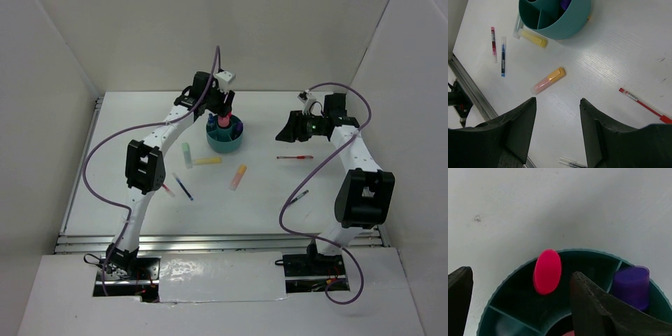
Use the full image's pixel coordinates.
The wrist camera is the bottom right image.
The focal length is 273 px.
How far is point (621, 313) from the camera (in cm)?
8.5
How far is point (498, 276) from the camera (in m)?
0.29
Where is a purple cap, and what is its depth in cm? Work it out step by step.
Location: (631, 284)
Endpoints: (611, 287), (649, 289)
Apparent span = √((649 - 611)² + (289 - 287)²) = 38 px
True span ≈ 2.6 cm
Depth = focal length · true span / apparent span = 273 · 2.6 / 38 = 18.7 cm
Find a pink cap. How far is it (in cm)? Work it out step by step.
Location: (547, 272)
Endpoints: (547, 249), (547, 294)
Apparent span = 294 - 249 = 45 px
True span ≈ 2.9 cm
Depth = focal length · true span / apparent span = 273 · 2.9 / 45 = 17.6 cm
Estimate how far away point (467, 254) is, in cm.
29.7
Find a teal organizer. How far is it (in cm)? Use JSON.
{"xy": [495, 299], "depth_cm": 19.7}
